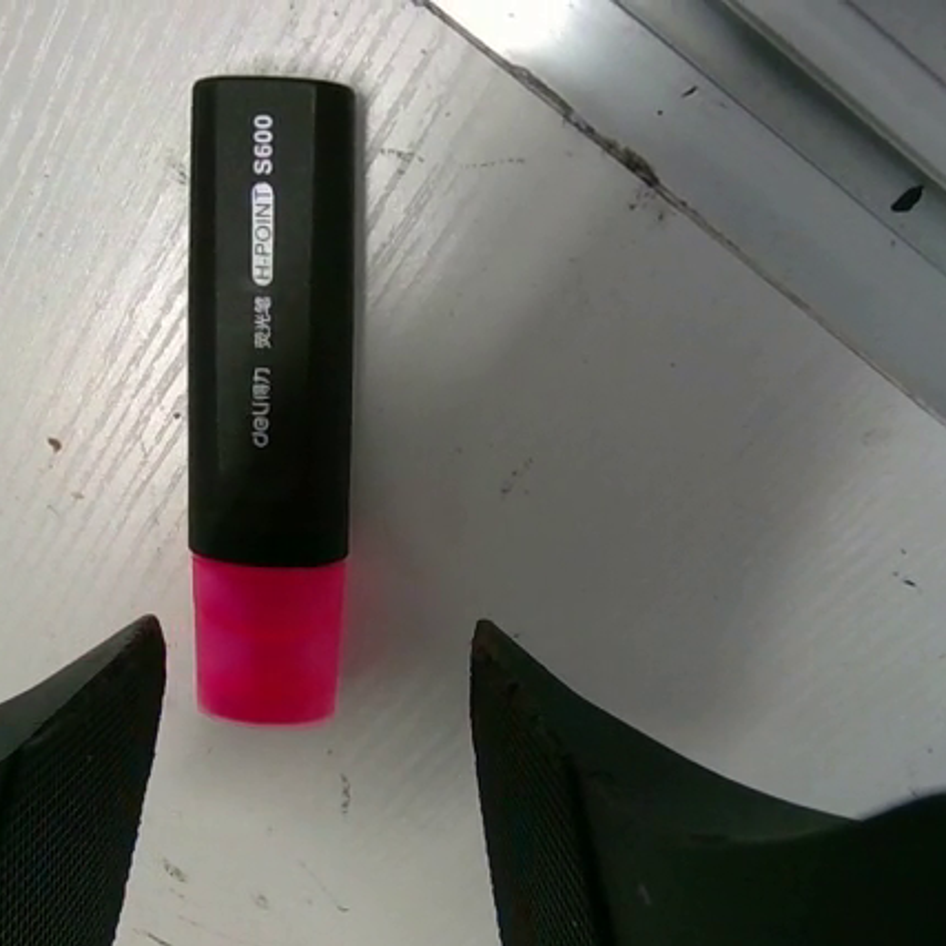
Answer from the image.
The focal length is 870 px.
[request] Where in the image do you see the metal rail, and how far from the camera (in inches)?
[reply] column 840, row 180, 5in
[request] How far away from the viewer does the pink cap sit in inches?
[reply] about 6in
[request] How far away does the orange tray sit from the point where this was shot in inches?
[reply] I don't see the orange tray anywhere in the frame.
